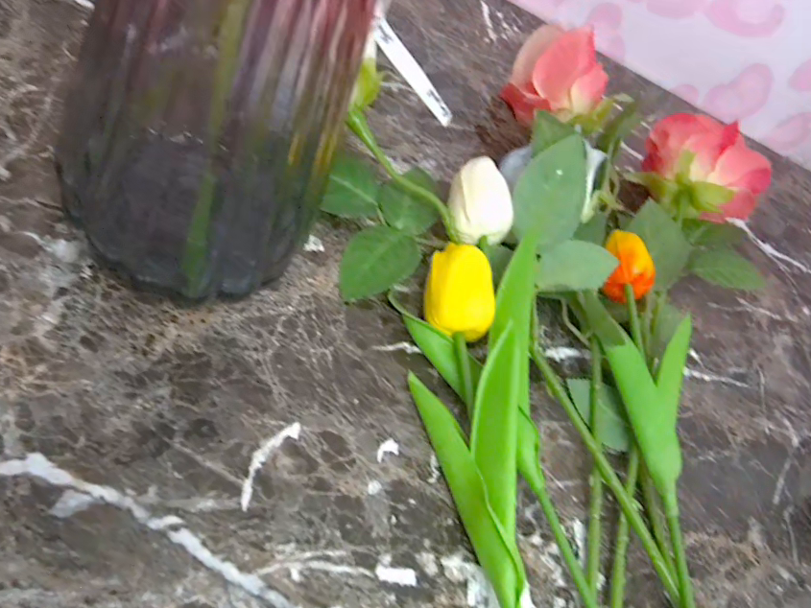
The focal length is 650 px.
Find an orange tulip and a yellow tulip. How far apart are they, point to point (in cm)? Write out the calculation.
Orange tulip: pixel (635, 274), depth ≈ 36.9 cm
Yellow tulip: pixel (456, 302), depth ≈ 30.5 cm
Gap across the image ≈ 11.2 cm
Depth gap = 36.9 - 30.5 = 6.4 cm
Distance = sqrt(gap across the image^2 + depth gap^2) = sqrt(11.2^2 + 6.4^2) = 12.9 cm
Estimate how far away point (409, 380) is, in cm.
30.7
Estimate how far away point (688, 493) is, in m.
0.359
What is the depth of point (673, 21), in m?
0.549
